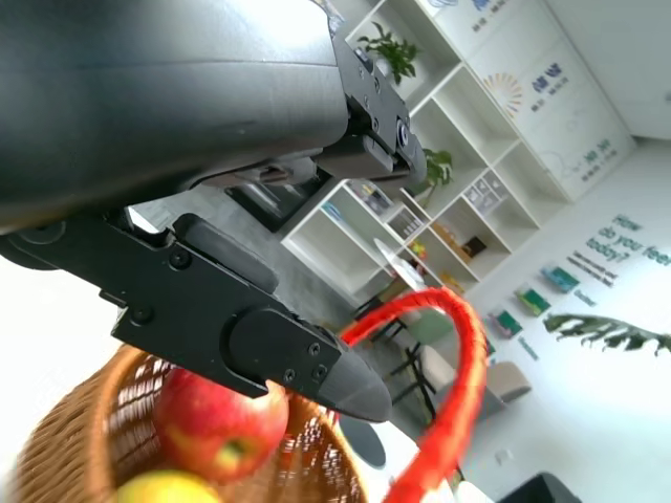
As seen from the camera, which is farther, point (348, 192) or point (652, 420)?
point (348, 192)

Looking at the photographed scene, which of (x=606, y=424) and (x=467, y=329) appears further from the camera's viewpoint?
(x=606, y=424)

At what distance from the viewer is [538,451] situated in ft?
8.01

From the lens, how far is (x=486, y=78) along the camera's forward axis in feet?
10.68

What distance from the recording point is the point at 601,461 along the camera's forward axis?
2.18 meters

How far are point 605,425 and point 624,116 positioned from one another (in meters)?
2.51

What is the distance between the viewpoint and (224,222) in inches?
113.98

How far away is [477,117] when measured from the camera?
357.2cm

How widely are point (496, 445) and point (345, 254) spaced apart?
1.96m

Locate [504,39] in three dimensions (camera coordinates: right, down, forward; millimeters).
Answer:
(1255, -1632, 3162)

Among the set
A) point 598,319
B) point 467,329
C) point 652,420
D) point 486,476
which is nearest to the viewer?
point 467,329

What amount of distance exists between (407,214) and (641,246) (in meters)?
1.74

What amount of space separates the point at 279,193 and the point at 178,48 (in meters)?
3.64

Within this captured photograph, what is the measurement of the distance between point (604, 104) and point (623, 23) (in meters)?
0.83

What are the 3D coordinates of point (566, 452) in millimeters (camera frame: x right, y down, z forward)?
(1272, 1134, 2323)

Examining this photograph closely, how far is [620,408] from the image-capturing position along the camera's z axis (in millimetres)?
2277

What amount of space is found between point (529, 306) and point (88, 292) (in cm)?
334.7

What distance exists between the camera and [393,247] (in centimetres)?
380.8

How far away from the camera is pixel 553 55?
3.22 metres

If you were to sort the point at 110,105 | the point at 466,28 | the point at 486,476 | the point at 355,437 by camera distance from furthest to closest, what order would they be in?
the point at 466,28 → the point at 486,476 → the point at 355,437 → the point at 110,105

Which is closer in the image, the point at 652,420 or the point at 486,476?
the point at 652,420

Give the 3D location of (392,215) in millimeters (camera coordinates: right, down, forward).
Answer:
(456, -323, 3696)

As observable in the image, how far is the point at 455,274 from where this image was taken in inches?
156.38
